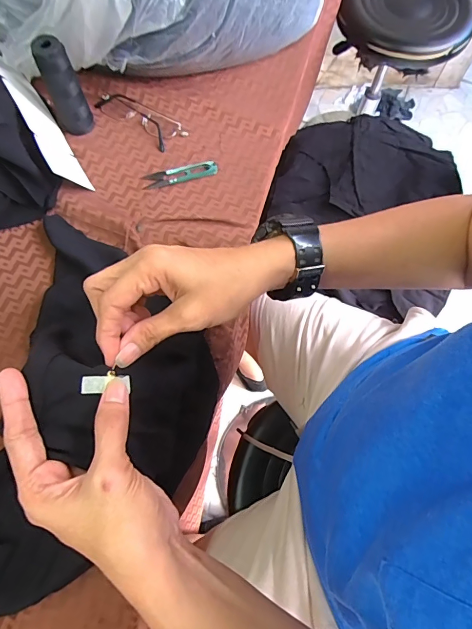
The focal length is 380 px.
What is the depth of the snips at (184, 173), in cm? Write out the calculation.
Endpoints: (144, 180), (217, 164)
True size: about 10.0 cm
Apparent size = sqrt((217 - 144)^2 + (180 - 164)^2) = 75 px
Distance = focal length * true size / apparent size = 380 * 10.0 / 75 = 50.7 cm
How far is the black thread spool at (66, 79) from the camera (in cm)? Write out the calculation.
Endpoints: (41, 35), (81, 135)
True size: about 13.6 cm
Apparent size = sqrt((81 - 41)^2 + (135 - 35)^2) = 108 px
Distance = focal length * true size / apparent size = 380 * 13.6 / 108 = 47.9 cm
